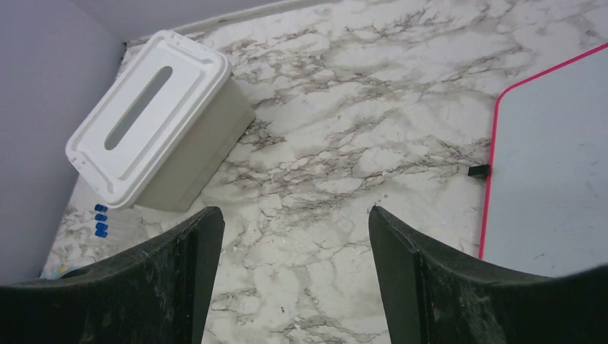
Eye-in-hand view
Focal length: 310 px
Input: Not the length, the width: how wide is the beige bin?
Output: about 0.283 metres
